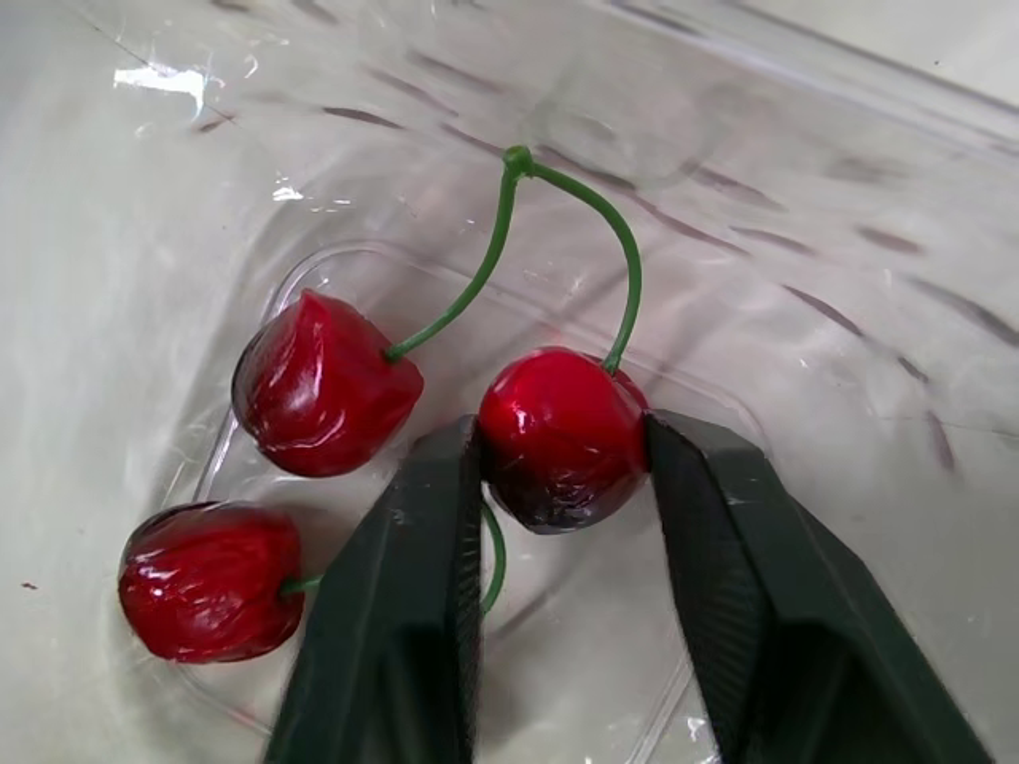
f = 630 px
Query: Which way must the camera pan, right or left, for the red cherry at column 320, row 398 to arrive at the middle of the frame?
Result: left
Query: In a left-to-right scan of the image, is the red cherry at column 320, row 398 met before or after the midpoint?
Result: before
